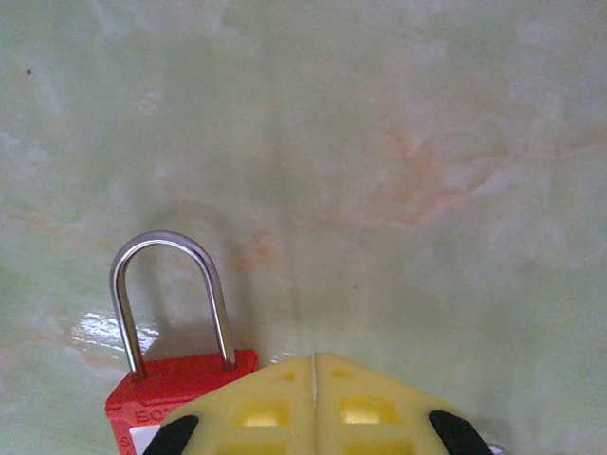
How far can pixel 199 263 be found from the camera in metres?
0.108

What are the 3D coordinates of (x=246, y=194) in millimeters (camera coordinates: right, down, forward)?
(-17, -9, 104)

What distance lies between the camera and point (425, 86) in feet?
0.321

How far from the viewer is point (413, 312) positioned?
0.364ft

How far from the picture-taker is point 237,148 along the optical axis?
0.334ft

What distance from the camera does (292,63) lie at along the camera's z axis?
9.7 centimetres

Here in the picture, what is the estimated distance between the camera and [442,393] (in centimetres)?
11.6

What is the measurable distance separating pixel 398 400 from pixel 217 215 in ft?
0.221

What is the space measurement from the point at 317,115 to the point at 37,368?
118mm

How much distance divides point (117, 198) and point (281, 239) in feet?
0.159

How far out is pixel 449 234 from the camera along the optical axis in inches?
4.17

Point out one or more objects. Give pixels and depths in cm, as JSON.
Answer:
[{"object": "red padlock", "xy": [180, 379], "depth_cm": 10.4}]

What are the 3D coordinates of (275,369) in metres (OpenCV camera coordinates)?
(-0.006, 0.030, 0.078)

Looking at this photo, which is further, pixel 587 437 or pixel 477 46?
pixel 587 437

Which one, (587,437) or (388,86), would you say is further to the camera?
(587,437)

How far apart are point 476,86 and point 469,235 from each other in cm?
4.1

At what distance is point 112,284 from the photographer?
110 millimetres
